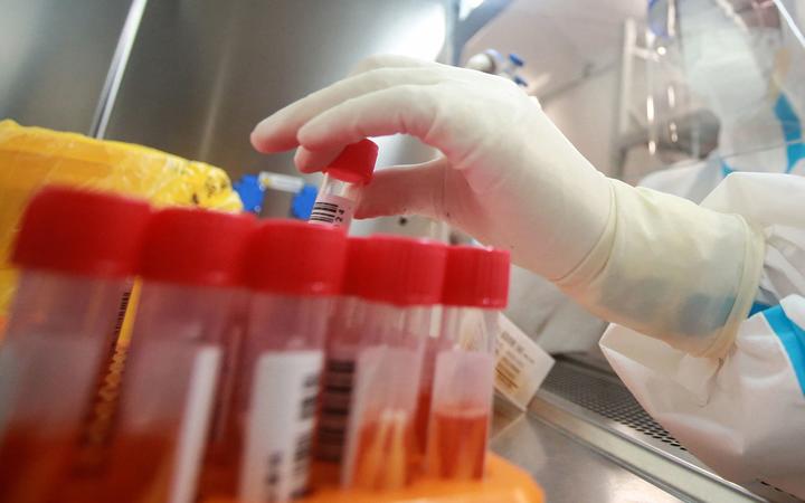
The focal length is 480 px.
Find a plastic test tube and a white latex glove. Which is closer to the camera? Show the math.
Plastic test tube: at (390, 359), depth: about 12.6 cm
White latex glove: at (533, 199), depth: about 19.1 cm
Depths: 12.6 < 19.1
Answer: plastic test tube
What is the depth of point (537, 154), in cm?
18.9
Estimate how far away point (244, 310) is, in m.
0.122
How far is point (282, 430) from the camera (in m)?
0.103
